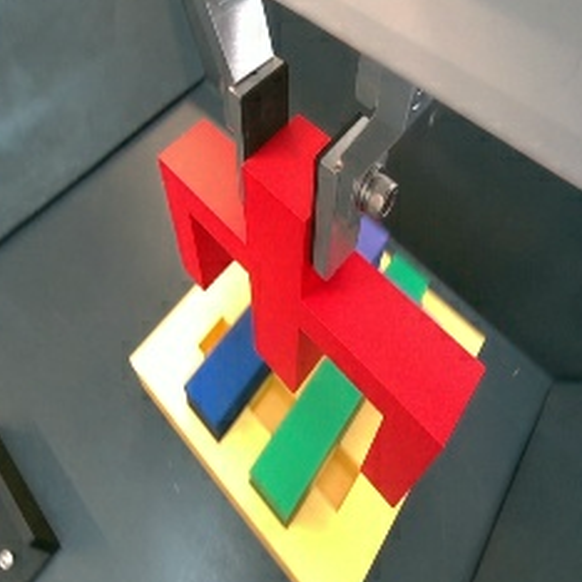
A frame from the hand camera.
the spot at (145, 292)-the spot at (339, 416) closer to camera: The spot at (339, 416)
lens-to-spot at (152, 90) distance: 528 mm
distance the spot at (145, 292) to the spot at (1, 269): 169 mm
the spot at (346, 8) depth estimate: 80 mm
